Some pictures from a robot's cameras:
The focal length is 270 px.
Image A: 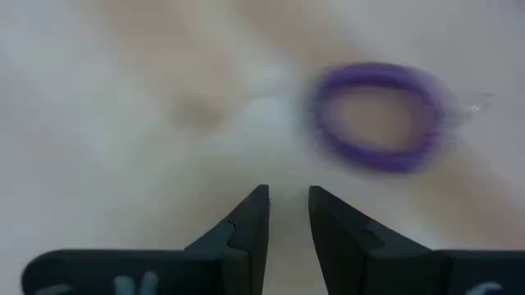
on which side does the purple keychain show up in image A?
right
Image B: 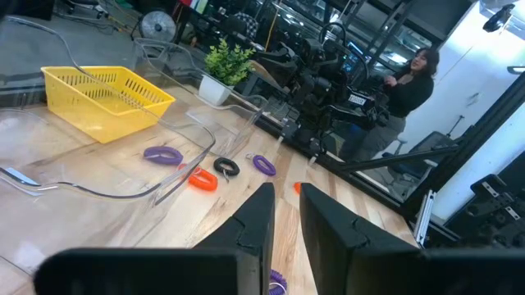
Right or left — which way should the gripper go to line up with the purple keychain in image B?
left
